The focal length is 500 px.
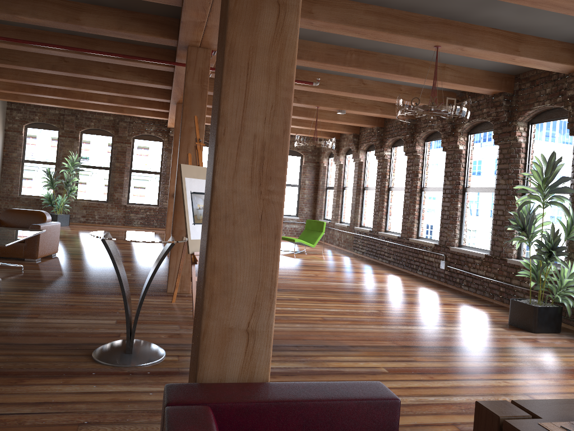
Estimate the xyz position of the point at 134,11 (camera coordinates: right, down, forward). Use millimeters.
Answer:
(-1849, -2189, 6012)

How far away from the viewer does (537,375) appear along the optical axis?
4.15 meters

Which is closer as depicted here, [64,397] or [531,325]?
[64,397]

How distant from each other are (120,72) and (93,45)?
1492 mm

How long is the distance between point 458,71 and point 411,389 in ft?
16.4

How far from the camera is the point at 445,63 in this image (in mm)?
7038

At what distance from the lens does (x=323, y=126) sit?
41.9 ft

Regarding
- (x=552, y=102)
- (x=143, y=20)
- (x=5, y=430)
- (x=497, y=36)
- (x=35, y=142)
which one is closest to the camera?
(x=5, y=430)

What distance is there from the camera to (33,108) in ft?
46.4

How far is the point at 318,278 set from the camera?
8.28 m

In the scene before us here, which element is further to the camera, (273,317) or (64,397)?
(64,397)

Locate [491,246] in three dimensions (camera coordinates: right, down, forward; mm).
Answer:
(3137, 828, 7603)

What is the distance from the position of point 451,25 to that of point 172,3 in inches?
117

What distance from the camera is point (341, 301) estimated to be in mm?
6534

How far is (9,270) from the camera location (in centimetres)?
672

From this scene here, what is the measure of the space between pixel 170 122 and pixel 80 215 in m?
3.96

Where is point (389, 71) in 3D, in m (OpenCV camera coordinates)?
(1.41, -1.67, 6.85)

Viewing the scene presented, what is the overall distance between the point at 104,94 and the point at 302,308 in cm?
794

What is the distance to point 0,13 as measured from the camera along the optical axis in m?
5.67

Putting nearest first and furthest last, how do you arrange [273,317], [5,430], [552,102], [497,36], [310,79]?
[273,317] → [5,430] → [497,36] → [552,102] → [310,79]

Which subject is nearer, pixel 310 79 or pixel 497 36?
pixel 497 36

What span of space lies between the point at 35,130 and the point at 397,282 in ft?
37.2

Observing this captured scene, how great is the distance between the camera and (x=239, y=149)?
1.92 metres
